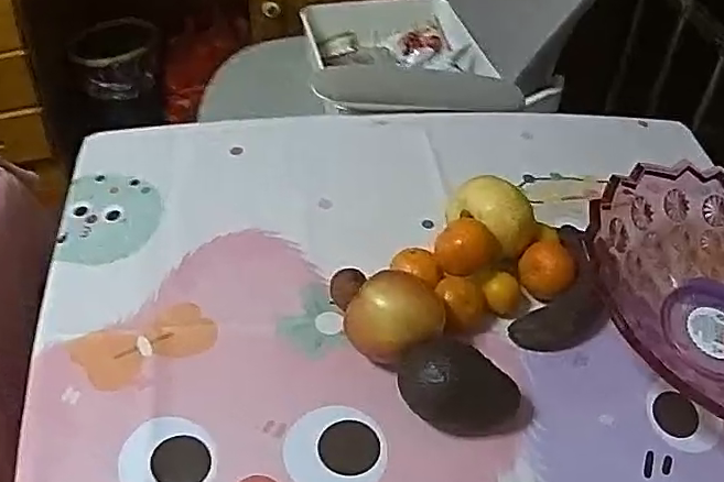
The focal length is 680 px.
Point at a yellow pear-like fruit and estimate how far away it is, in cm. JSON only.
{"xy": [494, 201], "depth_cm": 50.5}
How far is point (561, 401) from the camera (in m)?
0.478
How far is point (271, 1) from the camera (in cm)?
127.1
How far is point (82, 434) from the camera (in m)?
0.445
